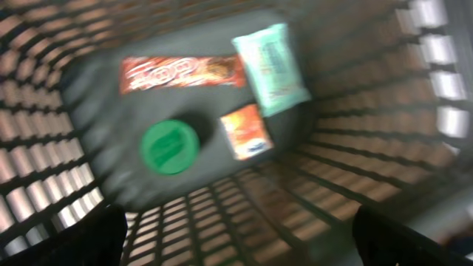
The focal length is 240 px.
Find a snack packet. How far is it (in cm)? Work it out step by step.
Pixel: (281, 92)
Edge pixels: (258, 31), (290, 107)
Size in pixels = √((290 - 258)² + (107 - 31)²) = 82 px
Physical size ≈ 13.2 cm
Distance = focal length × physical size / size in pixels = 240 × 13.2 / 82 = 38.6 cm
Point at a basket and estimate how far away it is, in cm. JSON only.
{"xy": [377, 154], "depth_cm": 27.4}
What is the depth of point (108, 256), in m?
0.08
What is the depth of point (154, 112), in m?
0.35
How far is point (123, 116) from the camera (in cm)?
34.3
